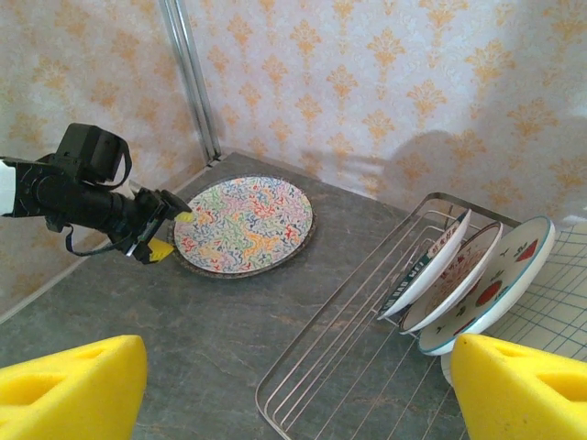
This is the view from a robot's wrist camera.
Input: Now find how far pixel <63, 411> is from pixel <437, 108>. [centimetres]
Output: 56.9 centimetres
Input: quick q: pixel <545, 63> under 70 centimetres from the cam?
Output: yes
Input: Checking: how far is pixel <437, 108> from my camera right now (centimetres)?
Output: 53.3 centimetres
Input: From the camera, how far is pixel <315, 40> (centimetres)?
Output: 58.3 centimetres
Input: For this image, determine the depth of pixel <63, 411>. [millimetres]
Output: 62 millimetres
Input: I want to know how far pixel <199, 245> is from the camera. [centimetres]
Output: 62.3 centimetres
